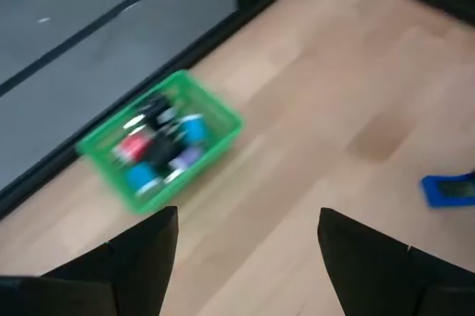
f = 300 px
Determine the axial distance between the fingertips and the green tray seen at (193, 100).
Approx. 28.4cm.

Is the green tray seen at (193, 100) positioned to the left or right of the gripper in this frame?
Left.

